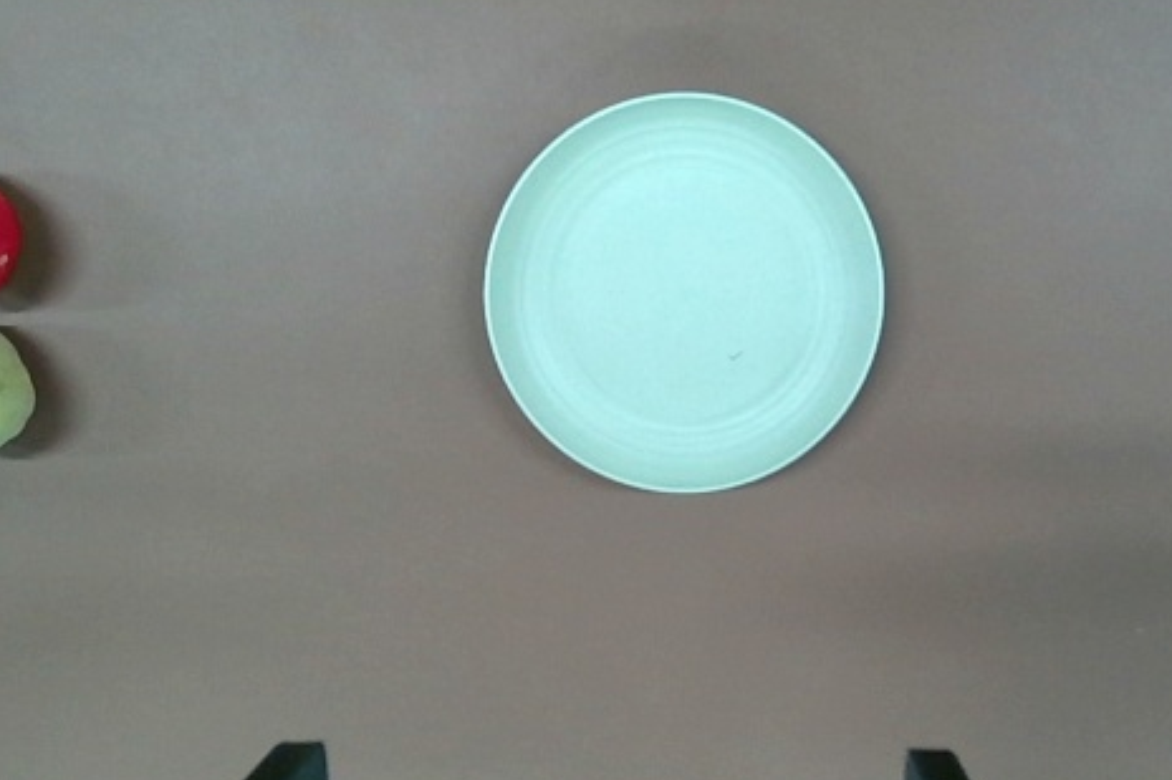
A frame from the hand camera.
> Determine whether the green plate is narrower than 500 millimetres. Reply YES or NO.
YES
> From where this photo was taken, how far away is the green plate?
571 millimetres
